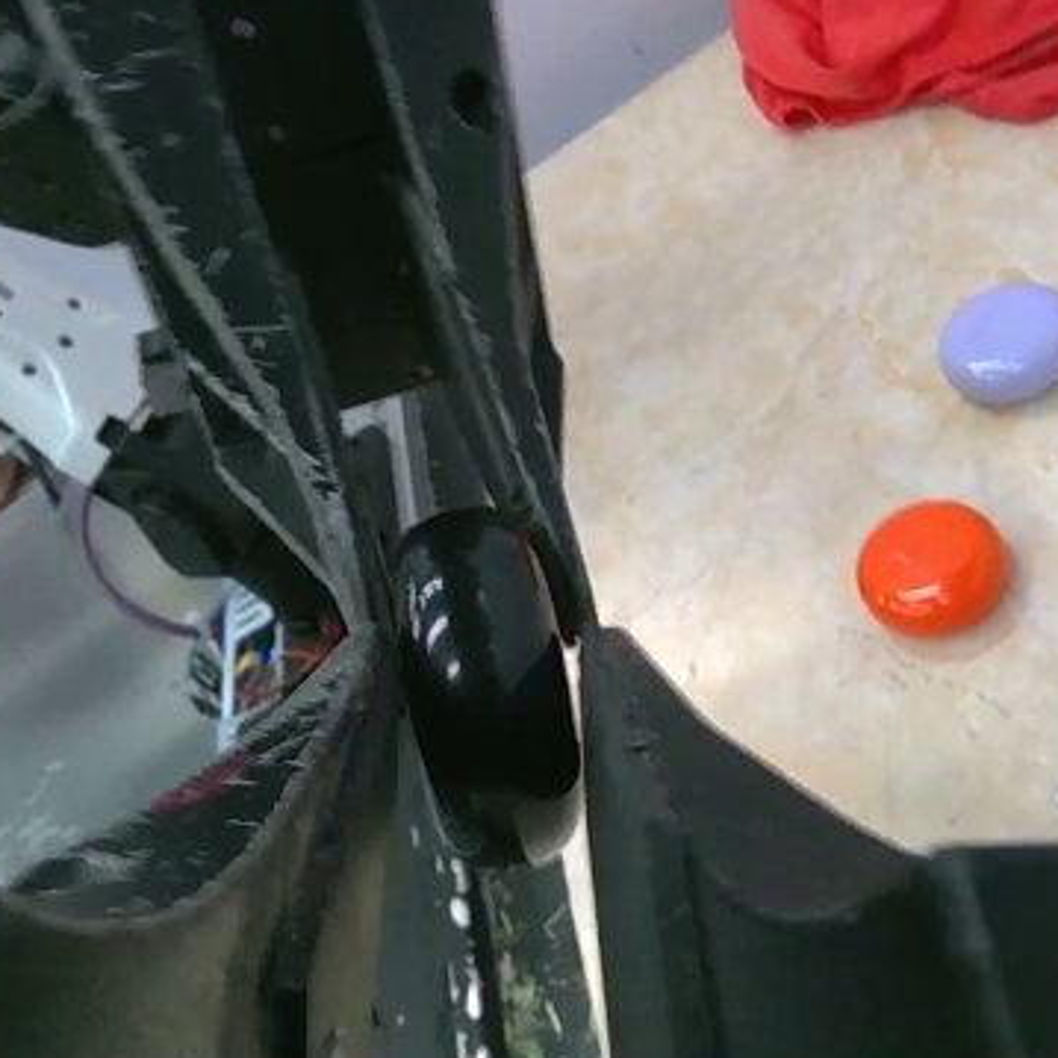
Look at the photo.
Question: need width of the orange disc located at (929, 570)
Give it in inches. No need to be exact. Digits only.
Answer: 2

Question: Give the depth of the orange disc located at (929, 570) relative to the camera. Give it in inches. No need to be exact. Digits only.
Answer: 15

